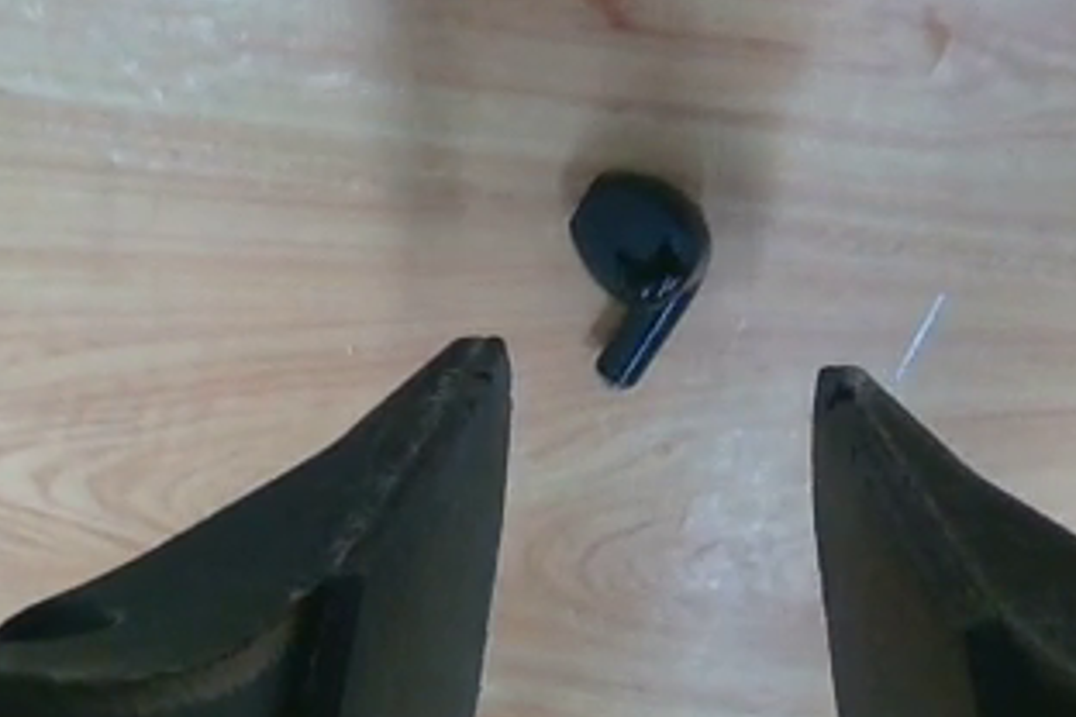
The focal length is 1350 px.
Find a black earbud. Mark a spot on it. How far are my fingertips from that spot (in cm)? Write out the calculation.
Where the fingertips would meet: at (649, 383), depth ≈ 14.9 cm
Black earbud: at (636, 274), depth ≈ 16.2 cm
Forward = object depth − fingertip depth = 16.2 − 14.9 = 1.3 cm
Right of the fingertips ≈ -0.2 cm
Down from the fingertips ≈ -1.2 cm
Straight-line distance = √(forward² + right² + down²) = √(1.3² + (-0.2)² + (-1.2)²) = 1.8 cm
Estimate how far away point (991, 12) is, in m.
0.149
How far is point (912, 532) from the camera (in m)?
0.093
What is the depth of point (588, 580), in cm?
20.4
